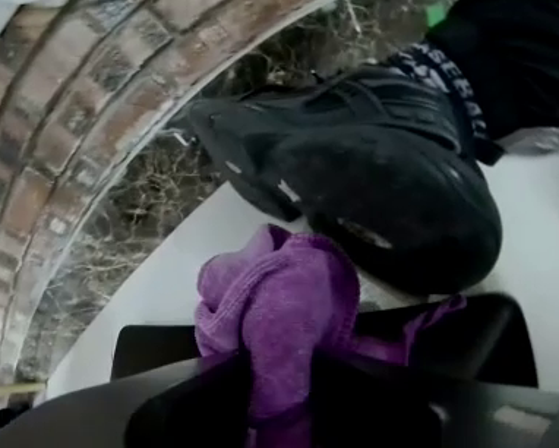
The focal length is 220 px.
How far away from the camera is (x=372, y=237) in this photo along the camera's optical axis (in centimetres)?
11.2

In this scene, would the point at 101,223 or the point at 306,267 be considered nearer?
the point at 306,267

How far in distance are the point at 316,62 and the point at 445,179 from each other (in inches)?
11.31

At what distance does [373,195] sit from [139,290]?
0.373 m

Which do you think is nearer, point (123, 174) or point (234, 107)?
point (234, 107)

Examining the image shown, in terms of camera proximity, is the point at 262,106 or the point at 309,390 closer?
the point at 309,390

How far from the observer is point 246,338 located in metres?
0.087

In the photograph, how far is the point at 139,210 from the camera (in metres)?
0.300

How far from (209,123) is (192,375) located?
0.550 ft

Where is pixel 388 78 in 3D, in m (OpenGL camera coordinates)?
(0.063, 0.087, -0.110)

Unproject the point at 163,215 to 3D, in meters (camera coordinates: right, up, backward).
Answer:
(-0.180, 0.015, -0.322)

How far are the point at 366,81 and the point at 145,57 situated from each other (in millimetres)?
252

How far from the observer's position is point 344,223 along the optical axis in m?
0.125

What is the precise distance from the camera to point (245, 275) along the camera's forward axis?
0.097 metres

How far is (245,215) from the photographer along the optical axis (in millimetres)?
267

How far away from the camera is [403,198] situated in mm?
75

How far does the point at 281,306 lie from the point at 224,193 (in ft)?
0.835

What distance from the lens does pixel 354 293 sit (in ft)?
0.340

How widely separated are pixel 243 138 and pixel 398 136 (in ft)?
0.334

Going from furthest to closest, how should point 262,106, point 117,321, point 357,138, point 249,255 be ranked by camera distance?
point 117,321 > point 262,106 > point 249,255 > point 357,138

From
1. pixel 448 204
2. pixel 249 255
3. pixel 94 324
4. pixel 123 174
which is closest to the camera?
pixel 448 204

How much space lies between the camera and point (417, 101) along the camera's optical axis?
0.097 metres

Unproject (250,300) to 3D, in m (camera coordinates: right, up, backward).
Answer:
(-0.013, -0.033, -0.092)
